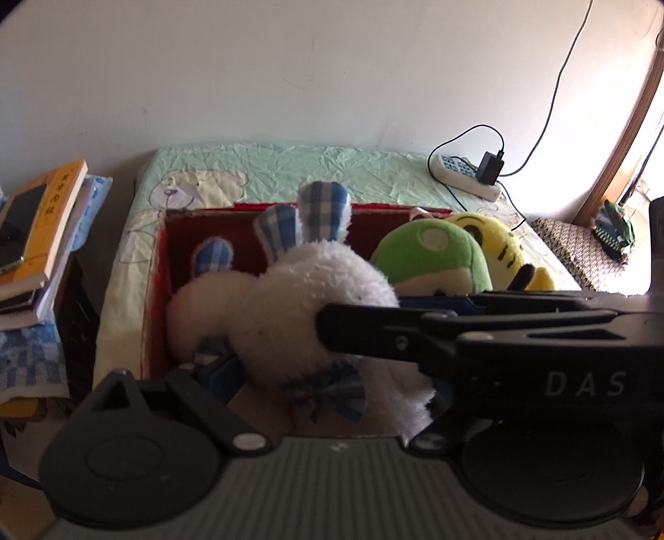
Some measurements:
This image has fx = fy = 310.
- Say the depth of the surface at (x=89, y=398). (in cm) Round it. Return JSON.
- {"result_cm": 6}
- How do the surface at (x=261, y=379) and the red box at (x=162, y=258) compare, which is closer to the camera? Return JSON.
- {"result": "surface at (x=261, y=379)"}
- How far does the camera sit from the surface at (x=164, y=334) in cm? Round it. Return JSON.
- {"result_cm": 15}
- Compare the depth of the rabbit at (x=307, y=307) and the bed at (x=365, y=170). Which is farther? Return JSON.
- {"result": "bed"}
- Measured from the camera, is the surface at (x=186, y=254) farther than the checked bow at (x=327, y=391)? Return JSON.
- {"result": true}
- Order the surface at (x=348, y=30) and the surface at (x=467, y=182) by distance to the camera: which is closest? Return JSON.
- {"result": "surface at (x=348, y=30)"}
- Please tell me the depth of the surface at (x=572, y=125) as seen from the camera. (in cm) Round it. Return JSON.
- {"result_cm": 77}
